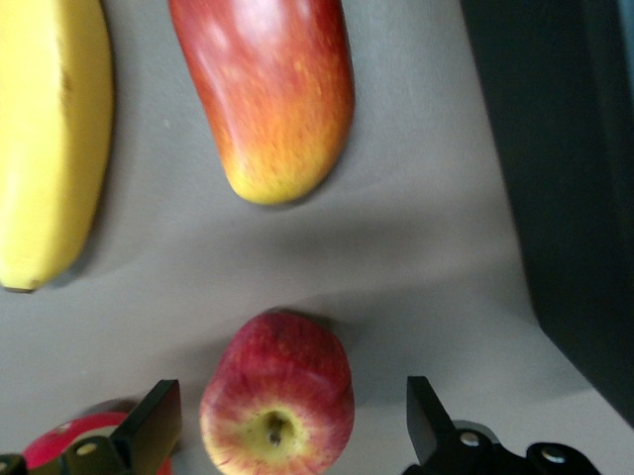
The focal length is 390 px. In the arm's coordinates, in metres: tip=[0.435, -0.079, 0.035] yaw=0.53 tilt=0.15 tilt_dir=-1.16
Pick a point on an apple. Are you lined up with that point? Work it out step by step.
Apple: pixel (277, 396)
Spot straight below the gripper: (296, 386)
Gap right in the image ≈ -0.006 m
Gap up in the image ≈ 0.004 m
Image right, in the arm's axes = (cos(yaw), sin(yaw)) = (cos(0.53), sin(0.53)) = (0.863, 0.506)
Image up, in the arm's axes = (-sin(yaw), cos(yaw)) = (-0.506, 0.863)
Move = gap right * image right + gap up * image up = -0.006 * (0.863, 0.506) + 0.004 * (-0.506, 0.863) = (-0.007, 0.000) m
Target = tip + move = (0.435, -0.079) + (-0.007, 0.000) = (0.428, -0.079) m
Length of the move = sqrt((-0.007)^2 + 0.000^2) = 0.007 m
Lined up (within 0.02 m)? 0.007 < 0.02, so yes
